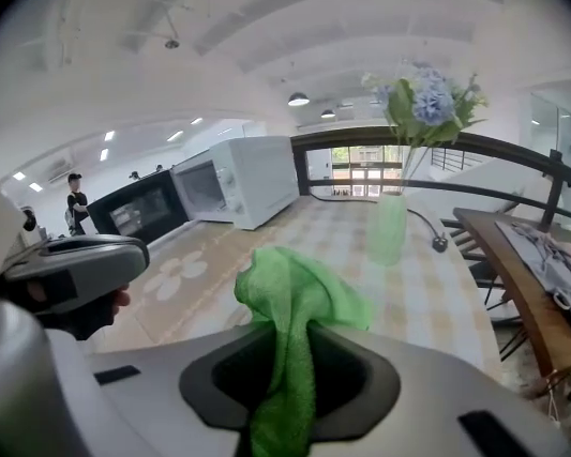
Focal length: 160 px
The distance of the pale green vase seen at column 387, row 228 from the green cloth seen at column 299, row 288 is about 7.5 inches.
The direct distance between pixel column 311, row 145 and pixel column 221, row 215 works out to 19.9 inches.
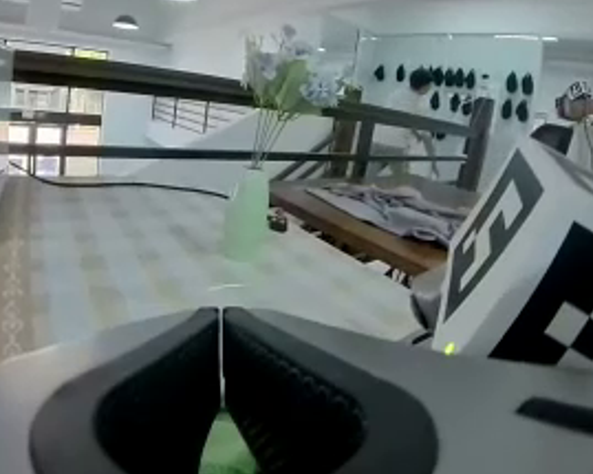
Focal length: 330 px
The distance of the vase seen at column 248, row 217 from pixel column 36, row 234 is about 11.3 inches.
The direct distance between pixel column 481, row 155 and pixel column 203, row 60 works out to 164.5 inches.
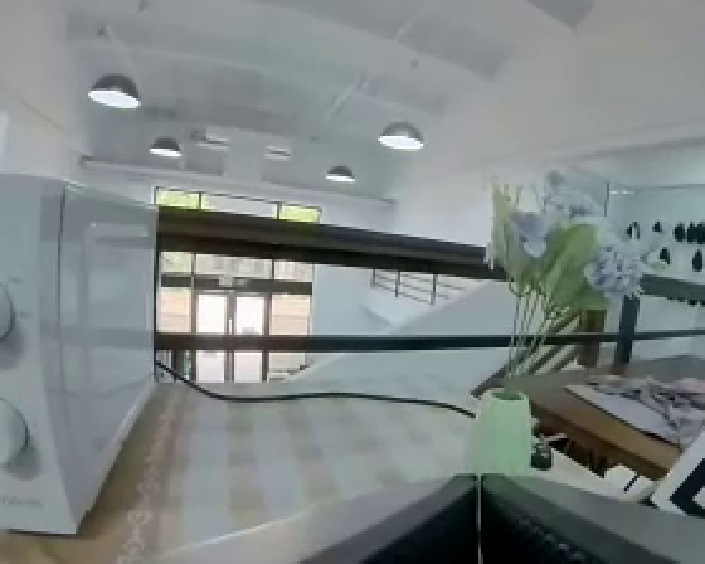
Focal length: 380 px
The distance of pixel column 353, row 129 from pixel column 326, row 315 is about 116.1 inches.
The direct distance between pixel column 351, row 477 and pixel column 582, row 215 works out to 13.1 inches.
